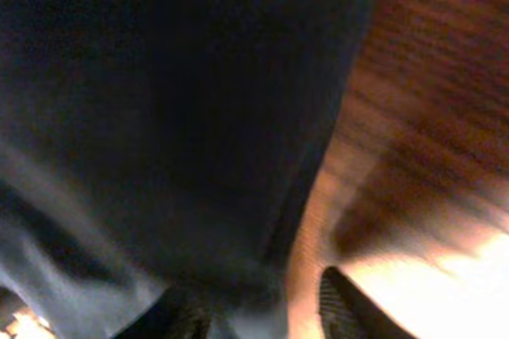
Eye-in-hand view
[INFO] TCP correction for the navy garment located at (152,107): 2.9 centimeters left, 5.2 centimeters up
